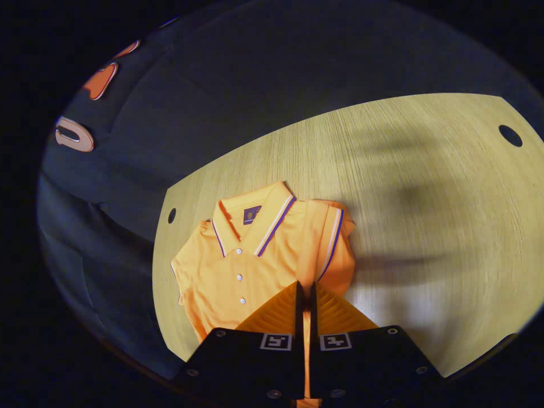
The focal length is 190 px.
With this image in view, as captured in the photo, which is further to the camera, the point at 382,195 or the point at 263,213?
the point at 263,213

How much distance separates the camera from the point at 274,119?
1.025 feet

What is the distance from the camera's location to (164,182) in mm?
585

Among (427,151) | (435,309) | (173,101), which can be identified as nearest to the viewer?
(435,309)

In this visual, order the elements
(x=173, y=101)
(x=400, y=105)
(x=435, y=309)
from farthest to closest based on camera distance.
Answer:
(x=173, y=101) > (x=400, y=105) > (x=435, y=309)

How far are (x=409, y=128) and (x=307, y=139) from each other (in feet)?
0.553

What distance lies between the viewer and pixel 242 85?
223mm

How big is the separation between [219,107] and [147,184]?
0.485m

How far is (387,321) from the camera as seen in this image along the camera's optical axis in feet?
0.398

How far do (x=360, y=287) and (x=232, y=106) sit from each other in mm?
353

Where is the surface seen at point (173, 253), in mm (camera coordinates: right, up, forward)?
(-266, -141, 418)

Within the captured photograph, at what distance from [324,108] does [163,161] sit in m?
0.443

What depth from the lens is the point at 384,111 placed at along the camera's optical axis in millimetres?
219

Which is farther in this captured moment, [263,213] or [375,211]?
[263,213]

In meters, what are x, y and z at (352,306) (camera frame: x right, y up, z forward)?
(0.047, -0.073, 0.088)

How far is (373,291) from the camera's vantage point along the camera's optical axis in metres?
0.147

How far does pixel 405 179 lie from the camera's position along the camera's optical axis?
17.1 centimetres

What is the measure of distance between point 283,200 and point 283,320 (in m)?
0.197

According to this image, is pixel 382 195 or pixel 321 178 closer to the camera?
pixel 382 195

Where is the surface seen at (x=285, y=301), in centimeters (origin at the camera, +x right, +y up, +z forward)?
(0.7, -7.3, 10.6)

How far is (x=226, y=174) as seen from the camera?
39.0 cm

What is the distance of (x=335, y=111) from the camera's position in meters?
0.279

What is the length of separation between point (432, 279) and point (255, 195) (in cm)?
27.7
